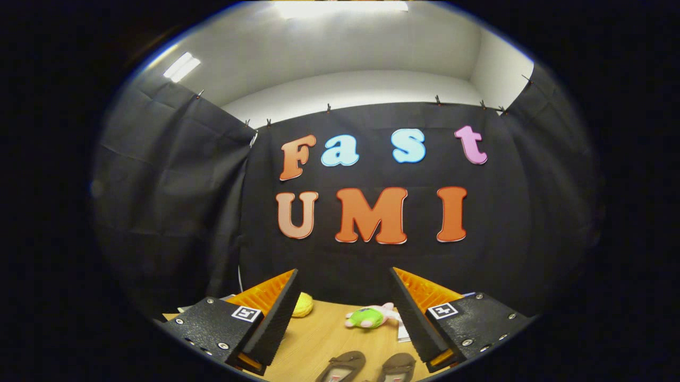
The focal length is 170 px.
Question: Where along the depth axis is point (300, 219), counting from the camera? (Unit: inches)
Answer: 39.3 inches, roughly.

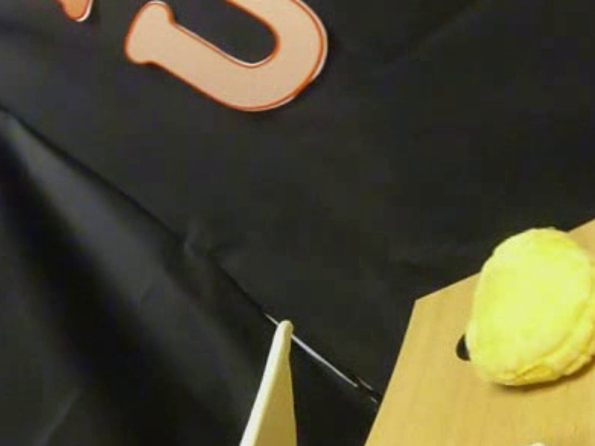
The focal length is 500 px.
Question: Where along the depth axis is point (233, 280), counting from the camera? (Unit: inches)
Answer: 42.1 inches, roughly.

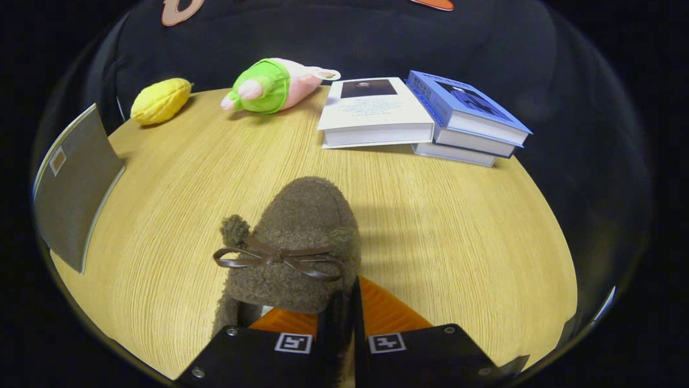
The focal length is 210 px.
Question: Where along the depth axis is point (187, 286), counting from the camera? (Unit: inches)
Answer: 5.9 inches, roughly.

